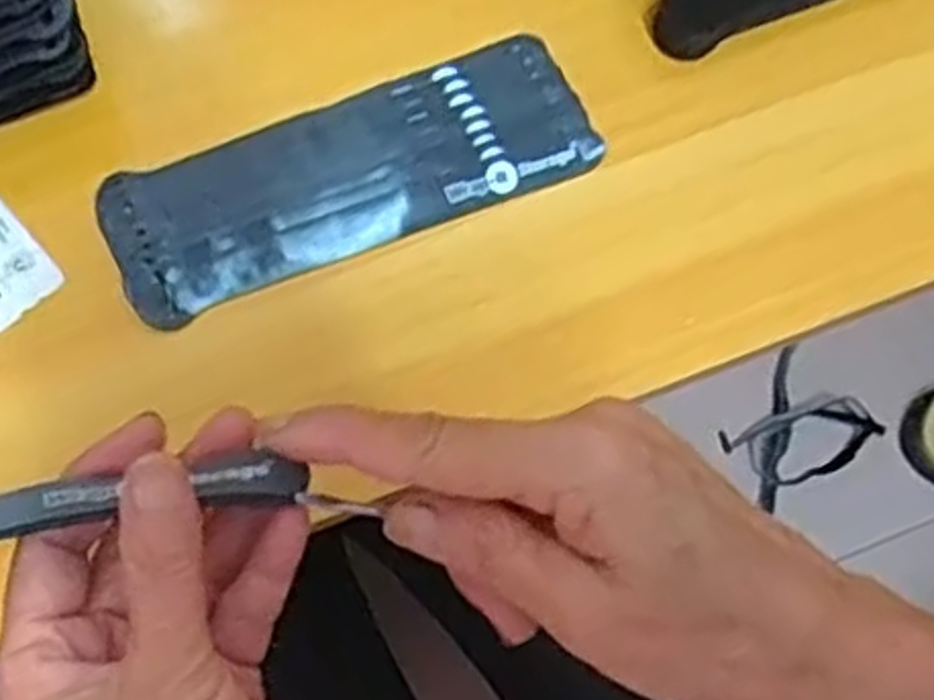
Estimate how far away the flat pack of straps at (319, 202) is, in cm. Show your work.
Edges: (115, 264), (571, 89)
Real span ≈ 20.1 cm
Span in pixels = √((571 - 115)² + (264 - 89)²) = 488 px
Focal length ≈ 1140 px
Distance = focal length · real span / span in pixels = 1140 · 20.1 / 488 = 47.0 cm
